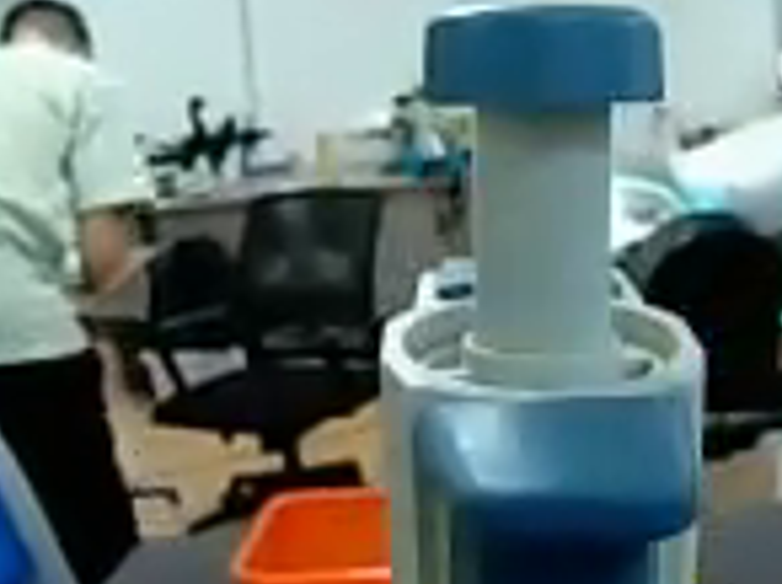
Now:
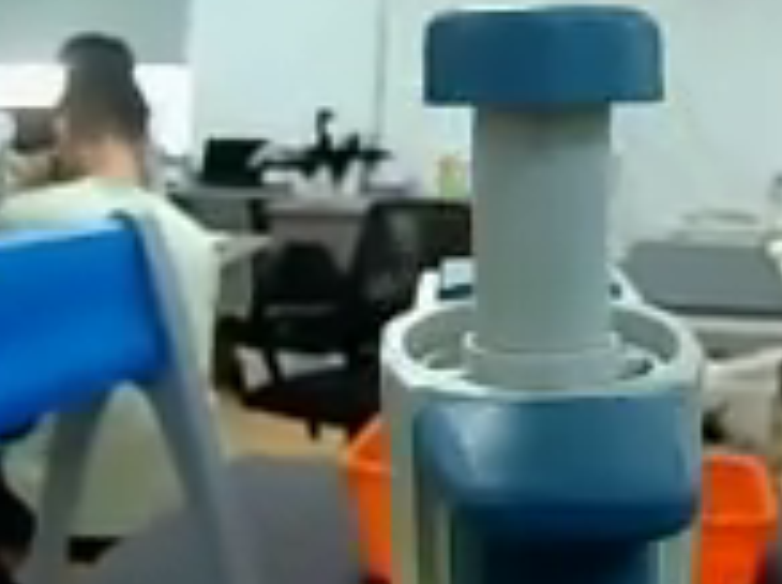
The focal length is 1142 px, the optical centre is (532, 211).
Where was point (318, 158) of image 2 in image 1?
[195, 147]
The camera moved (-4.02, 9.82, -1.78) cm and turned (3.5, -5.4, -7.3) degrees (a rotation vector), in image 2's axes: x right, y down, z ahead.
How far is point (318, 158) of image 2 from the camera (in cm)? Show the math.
In image 1: (195, 147)
Lens distortion: too large to triangulate
Depth by eye ≈ 493.4 cm
